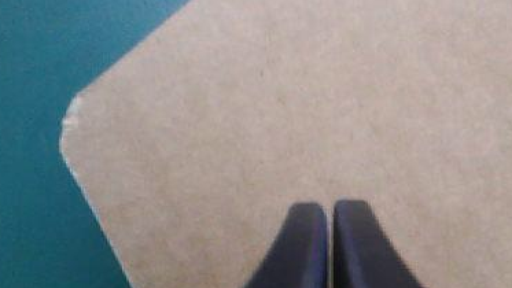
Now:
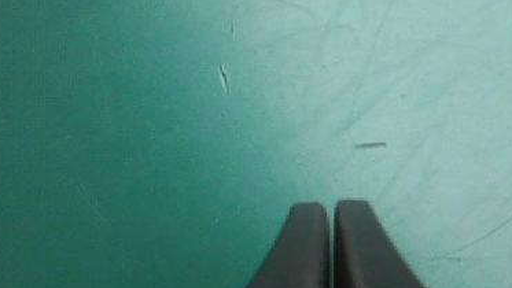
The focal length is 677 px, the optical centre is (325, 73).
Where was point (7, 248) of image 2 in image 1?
out of view
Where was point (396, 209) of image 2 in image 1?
out of view
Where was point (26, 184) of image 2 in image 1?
out of view
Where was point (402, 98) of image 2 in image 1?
hidden
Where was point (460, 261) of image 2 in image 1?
out of view
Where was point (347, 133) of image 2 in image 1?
hidden
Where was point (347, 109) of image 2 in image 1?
hidden
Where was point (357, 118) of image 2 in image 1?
hidden
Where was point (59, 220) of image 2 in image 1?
out of view
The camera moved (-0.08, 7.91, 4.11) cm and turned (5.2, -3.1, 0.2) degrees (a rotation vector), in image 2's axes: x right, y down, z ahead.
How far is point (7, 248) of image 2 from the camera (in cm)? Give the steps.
Same point in image 1: out of view, so can't triangulate
Depth ≈ 20.0 cm
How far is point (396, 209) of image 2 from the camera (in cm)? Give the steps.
Same point in image 1: out of view, so can't triangulate
Depth ≈ 19.9 cm
